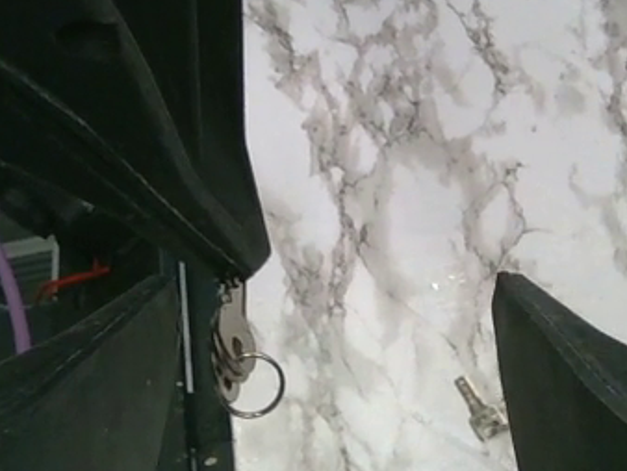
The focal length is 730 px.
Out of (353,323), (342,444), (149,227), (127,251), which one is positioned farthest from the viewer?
(127,251)

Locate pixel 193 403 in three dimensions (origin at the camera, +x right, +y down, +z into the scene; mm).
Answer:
(-75, 106, 476)

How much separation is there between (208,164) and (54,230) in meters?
0.364

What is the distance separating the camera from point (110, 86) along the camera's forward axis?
0.375ft

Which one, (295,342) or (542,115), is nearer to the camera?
(295,342)

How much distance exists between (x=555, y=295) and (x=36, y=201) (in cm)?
32.3

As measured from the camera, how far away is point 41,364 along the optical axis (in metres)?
0.100

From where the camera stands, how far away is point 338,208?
1.705 ft

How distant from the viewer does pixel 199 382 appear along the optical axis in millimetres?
483

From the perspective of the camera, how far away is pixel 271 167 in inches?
21.38

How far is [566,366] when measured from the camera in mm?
92

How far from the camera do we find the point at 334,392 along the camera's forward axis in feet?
1.517

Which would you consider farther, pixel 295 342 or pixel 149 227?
pixel 295 342

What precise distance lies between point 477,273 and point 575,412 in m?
0.406

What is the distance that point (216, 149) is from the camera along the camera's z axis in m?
0.157

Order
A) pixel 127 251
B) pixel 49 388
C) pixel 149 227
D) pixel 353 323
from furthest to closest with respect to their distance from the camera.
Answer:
pixel 127 251, pixel 353 323, pixel 149 227, pixel 49 388

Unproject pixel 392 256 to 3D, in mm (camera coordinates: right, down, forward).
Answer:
(54, 14, 497)

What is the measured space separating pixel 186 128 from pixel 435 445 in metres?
0.343

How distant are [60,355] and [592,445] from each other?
70mm

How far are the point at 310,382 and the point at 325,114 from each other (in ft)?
0.680

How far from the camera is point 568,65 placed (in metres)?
0.546

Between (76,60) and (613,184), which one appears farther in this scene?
(613,184)

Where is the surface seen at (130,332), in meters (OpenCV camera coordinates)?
(-0.028, 0.015, 0.116)
